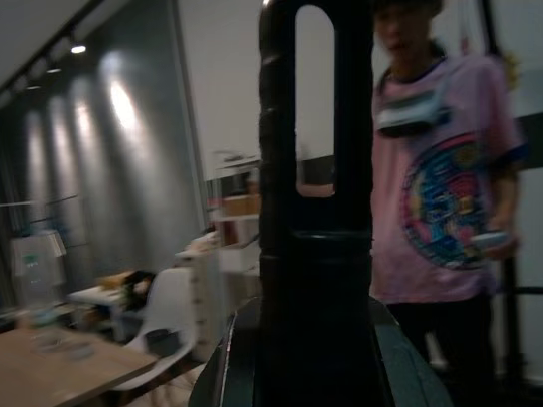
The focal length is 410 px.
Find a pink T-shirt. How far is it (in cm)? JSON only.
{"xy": [433, 192], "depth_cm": 108.0}
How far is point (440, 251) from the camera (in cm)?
108.6
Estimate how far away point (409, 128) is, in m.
1.09
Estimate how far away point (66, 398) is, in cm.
82.8
